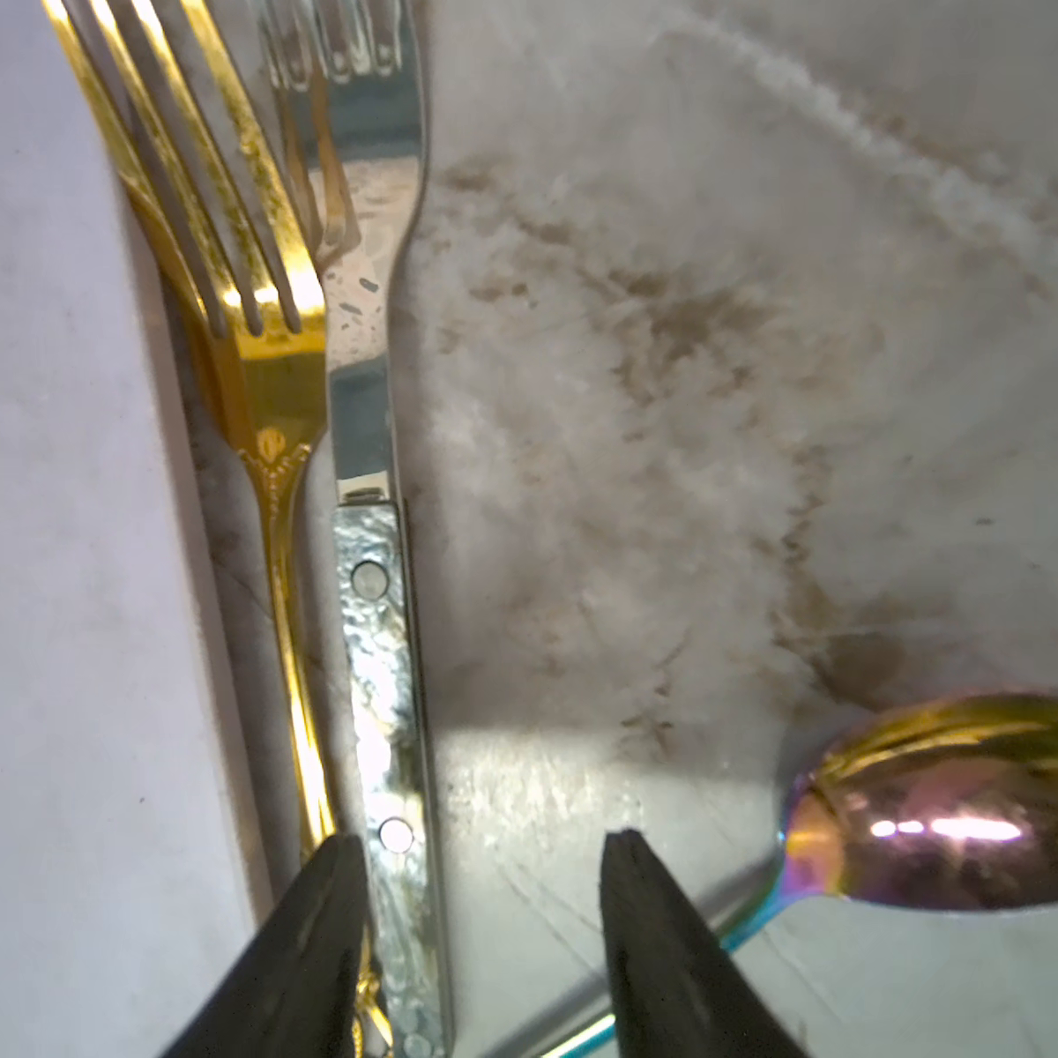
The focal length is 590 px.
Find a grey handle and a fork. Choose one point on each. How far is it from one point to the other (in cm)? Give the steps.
Grey handle: at (371, 556), depth ≈ 10.5 cm
Fork: at (342, 60), depth ≈ 9.4 cm
Offset across the image ≈ 7.4 cm
Depth offset = 10.5 - 9.4 = 1.1 cm
Straight-line distance = sqrt(offset across the image^2 + depth offset^2) = sqrt(7.4^2 + 1.1^2) = 7.5 cm
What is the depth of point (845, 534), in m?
0.096
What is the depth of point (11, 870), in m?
0.134
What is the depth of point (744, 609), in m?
0.101
